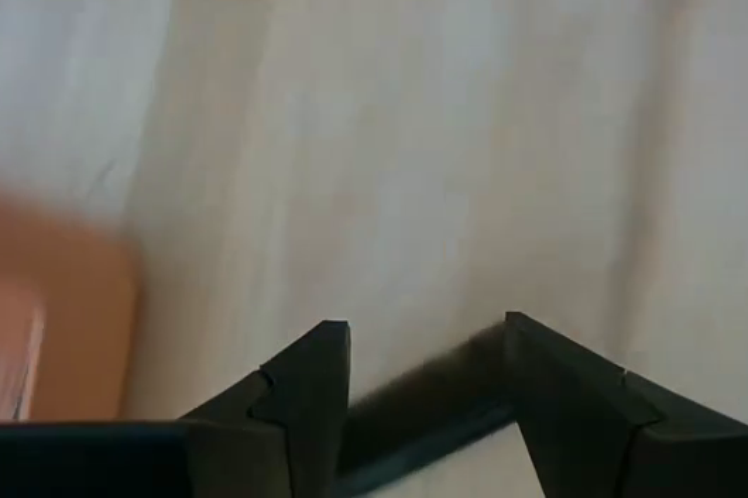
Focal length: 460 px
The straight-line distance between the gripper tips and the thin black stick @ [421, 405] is 0.056 m.
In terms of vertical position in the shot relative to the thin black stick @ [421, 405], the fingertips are further up.
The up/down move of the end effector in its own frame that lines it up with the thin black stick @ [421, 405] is 0.047 m down.
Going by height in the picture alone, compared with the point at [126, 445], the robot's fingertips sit higher.
